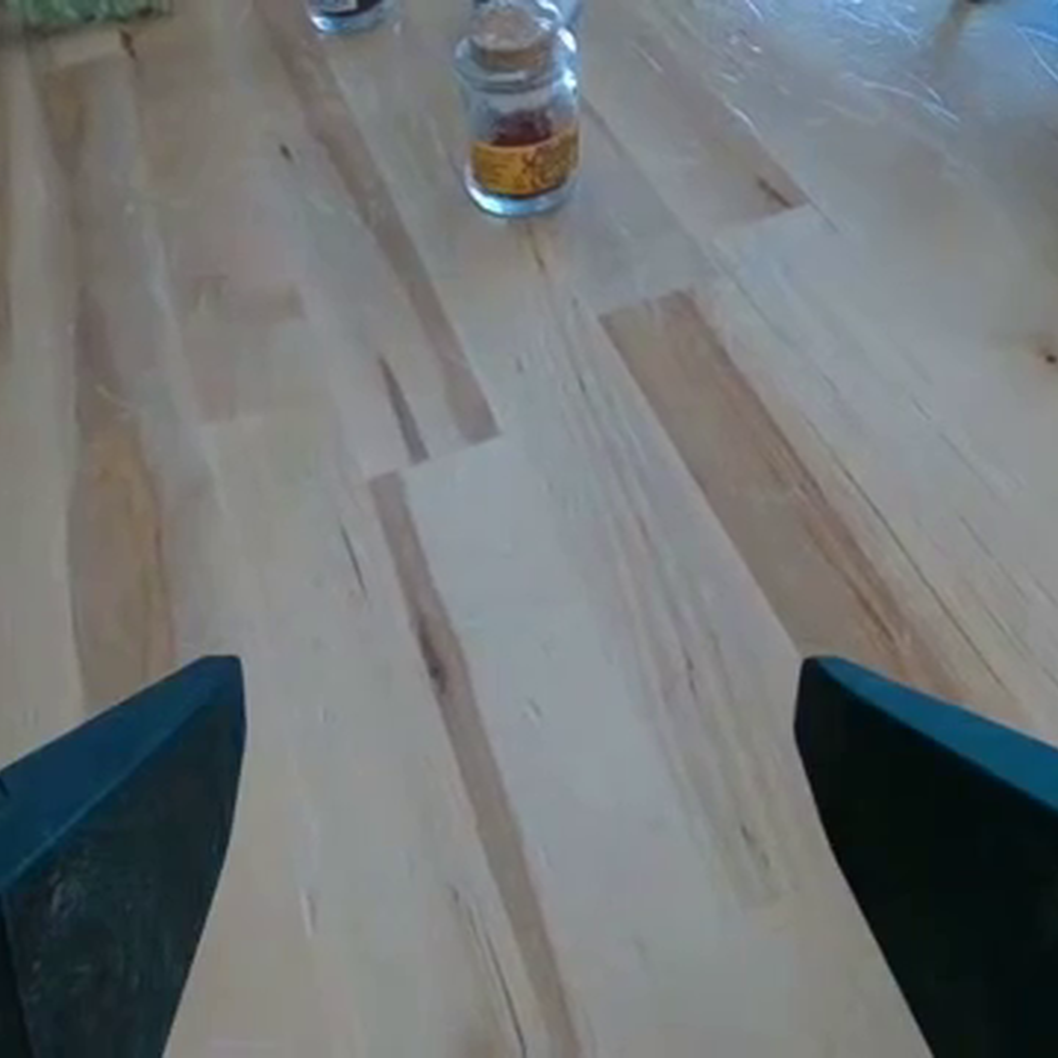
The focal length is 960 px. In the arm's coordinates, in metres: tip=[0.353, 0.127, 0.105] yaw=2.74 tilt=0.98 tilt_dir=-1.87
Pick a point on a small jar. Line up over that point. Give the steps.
Small jar: pixel (518, 72)
Spot straight below the gripper: (574, 939)
Error right in the image ≈ 0.005 m (measured in the arm's xy plane; from this camera angle, the point appears left of the landing spot)
Error up in the image ≈ 0.247 m
Image right, in the arm's axes = (cos(yaw), sin(yaw)) = (cos(2.74), sin(2.74)) = (-0.920, 0.391)
Image up, in the arm's axes = (-sin(yaw), cos(yaw)) = (-0.391, -0.920)
Move = error right · image right + error up · image up = 0.005 · (-0.920, 0.391) + 0.247 · (-0.391, -0.920) = (-0.101, -0.225) m
Target = tip + move = (0.353, 0.127) + (-0.101, -0.225) = (0.252, -0.098) m
Length of the move = √((-0.101)² + (-0.225)²) = 0.247 m
Already lined up (within 0.02 m)? 0.247 ≥ 0.02, so no
